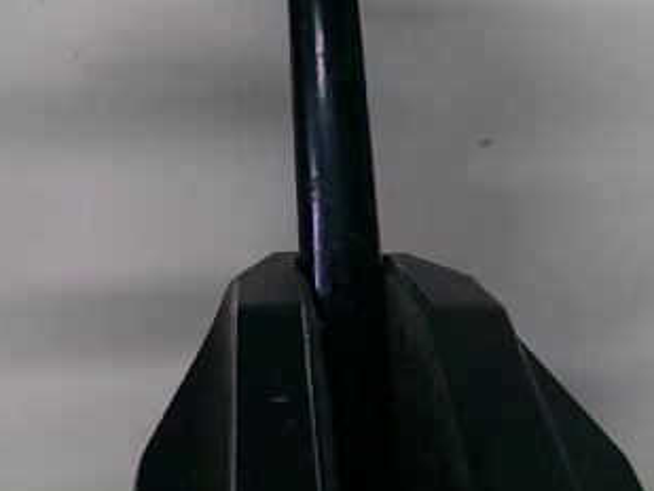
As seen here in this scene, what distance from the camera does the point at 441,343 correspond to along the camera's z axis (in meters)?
0.072

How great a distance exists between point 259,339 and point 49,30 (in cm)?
13.1

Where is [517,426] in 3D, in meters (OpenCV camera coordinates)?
(0.014, 0.014, 0.067)

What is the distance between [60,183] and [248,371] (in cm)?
11.5

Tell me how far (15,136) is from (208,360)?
0.115 m

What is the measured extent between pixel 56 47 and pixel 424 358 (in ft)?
0.441

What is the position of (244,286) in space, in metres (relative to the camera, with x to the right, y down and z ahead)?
(-0.009, 0.004, 0.085)

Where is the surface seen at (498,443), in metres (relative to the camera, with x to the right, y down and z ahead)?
(0.013, 0.015, 0.065)

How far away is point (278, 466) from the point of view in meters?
0.063

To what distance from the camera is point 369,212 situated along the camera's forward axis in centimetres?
9.4

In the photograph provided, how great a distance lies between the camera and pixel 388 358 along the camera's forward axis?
3.47 inches

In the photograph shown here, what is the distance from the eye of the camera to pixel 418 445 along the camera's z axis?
0.251 ft

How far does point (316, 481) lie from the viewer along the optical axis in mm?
62

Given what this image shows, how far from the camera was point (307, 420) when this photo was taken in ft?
0.218

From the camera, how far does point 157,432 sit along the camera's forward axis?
6.8 centimetres

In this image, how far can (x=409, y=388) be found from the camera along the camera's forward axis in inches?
3.13
